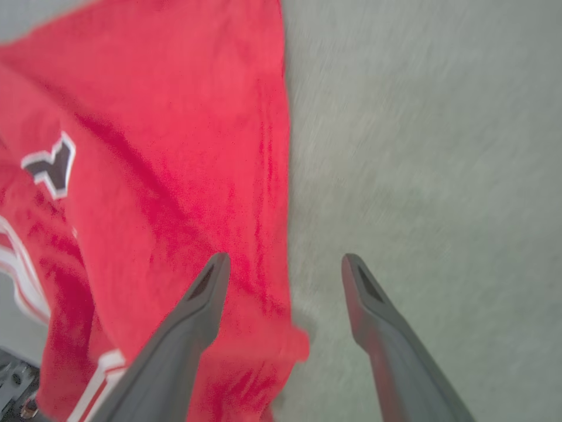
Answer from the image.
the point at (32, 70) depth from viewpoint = 20.9 cm
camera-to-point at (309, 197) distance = 17.7 cm
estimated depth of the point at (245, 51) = 18.9 cm
